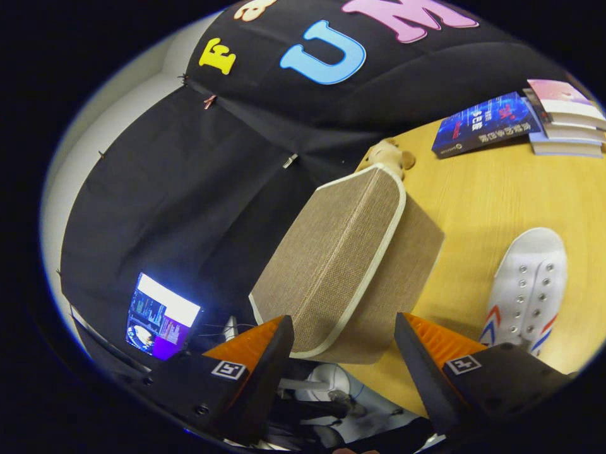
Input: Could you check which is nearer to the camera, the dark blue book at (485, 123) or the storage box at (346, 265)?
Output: storage box
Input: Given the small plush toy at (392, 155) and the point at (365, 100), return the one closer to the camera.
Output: small plush toy at (392, 155)
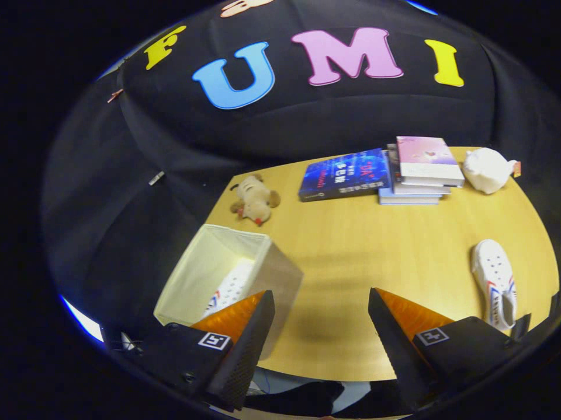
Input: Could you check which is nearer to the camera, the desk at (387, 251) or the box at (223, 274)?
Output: desk
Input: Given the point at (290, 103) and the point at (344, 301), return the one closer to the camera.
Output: point at (344, 301)
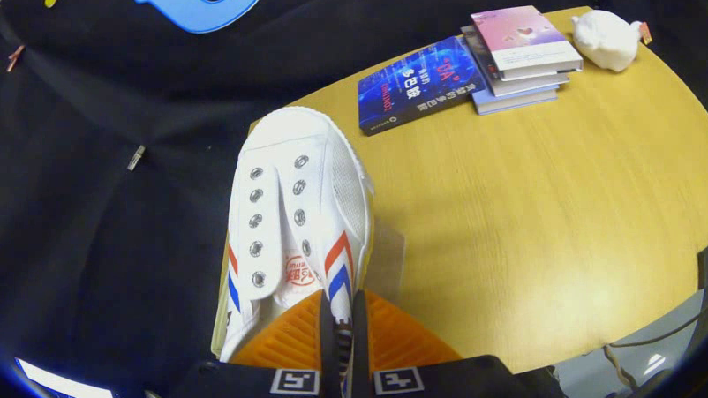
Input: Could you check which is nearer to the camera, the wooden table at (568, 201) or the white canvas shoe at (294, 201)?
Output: white canvas shoe
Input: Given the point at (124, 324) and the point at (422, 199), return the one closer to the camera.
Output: point at (422, 199)
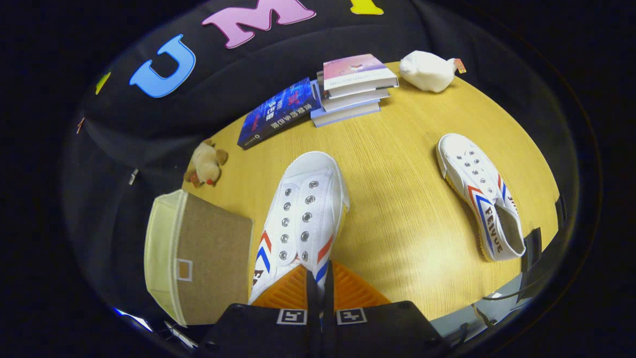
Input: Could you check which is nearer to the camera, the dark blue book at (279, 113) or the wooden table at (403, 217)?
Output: wooden table
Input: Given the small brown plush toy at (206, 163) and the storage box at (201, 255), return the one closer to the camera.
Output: storage box
